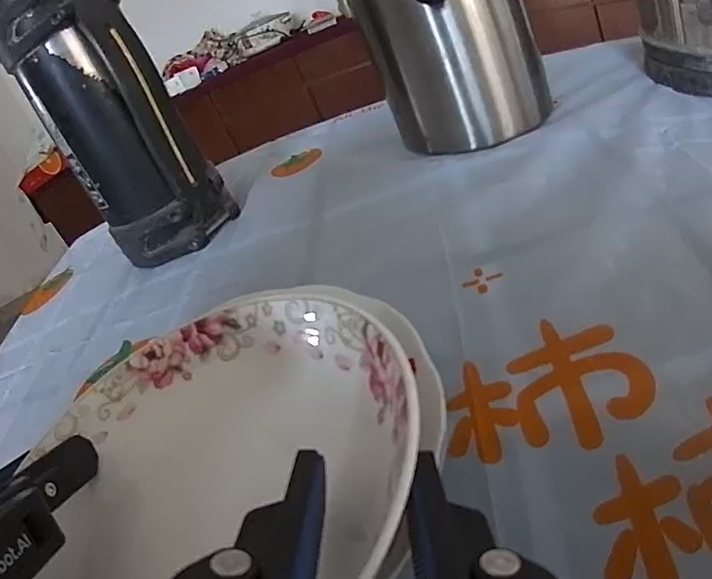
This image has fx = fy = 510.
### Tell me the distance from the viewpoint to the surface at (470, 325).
Roughly 22 centimetres

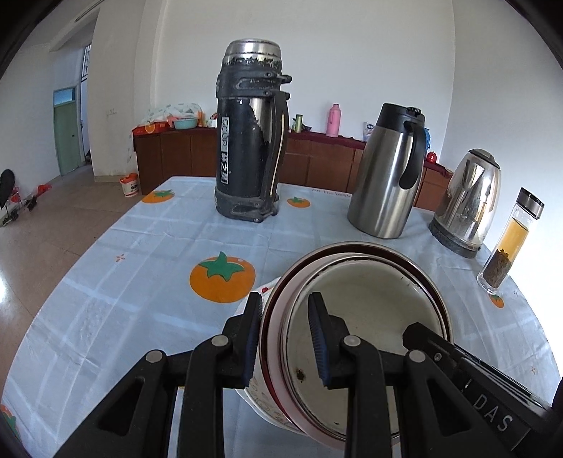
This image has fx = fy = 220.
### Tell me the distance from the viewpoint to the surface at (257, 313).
Roughly 10 centimetres

